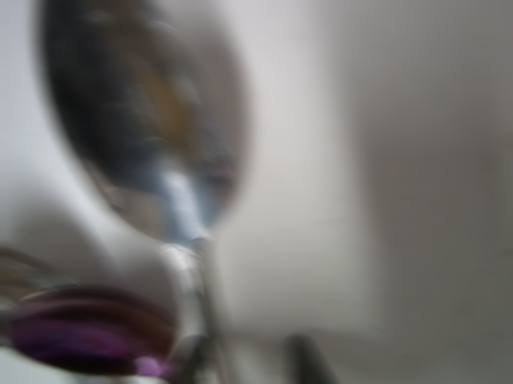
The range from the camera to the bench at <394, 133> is 8.2 cm.
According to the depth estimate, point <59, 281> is 7.2 cm from the camera.
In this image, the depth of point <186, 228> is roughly 7.4 cm.
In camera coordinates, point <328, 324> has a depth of 9.3 cm.
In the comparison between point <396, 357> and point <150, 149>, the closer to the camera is point <150, 149>.
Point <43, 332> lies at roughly 6.4 cm from the camera.
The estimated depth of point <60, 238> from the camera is 8.0 cm.
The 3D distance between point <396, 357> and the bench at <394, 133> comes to 7.7 cm.
